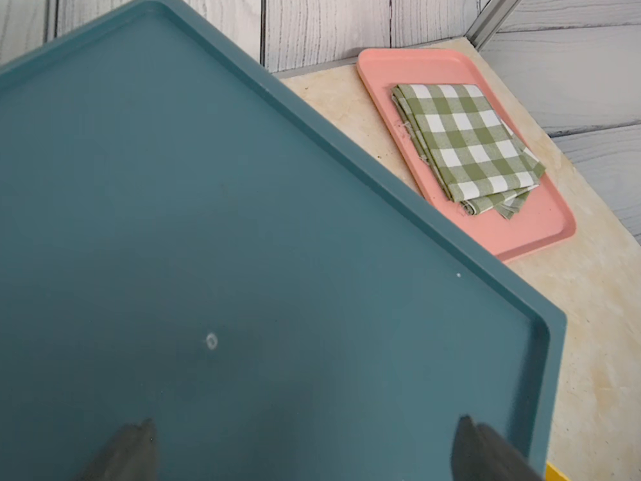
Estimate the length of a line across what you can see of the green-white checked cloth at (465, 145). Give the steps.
Physical size ~ 19.2 cm
Edge pixels: (415, 84), (518, 209)
Apparent size = sqrt((518 - 415)**2 + (209 - 84)**2) = 162 px
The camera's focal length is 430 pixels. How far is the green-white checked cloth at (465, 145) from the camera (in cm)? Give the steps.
Depth = focal length * physical size / apparent size = 430 * 19.2 / 162 = 51.0 cm
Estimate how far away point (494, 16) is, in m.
0.696
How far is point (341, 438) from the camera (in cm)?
12.4
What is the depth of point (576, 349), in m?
0.462
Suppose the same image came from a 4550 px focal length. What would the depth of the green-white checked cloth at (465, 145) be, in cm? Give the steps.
Depth = focal length * physical size / apparent size = 4550 * 19.2 / 162 = 539.3 cm
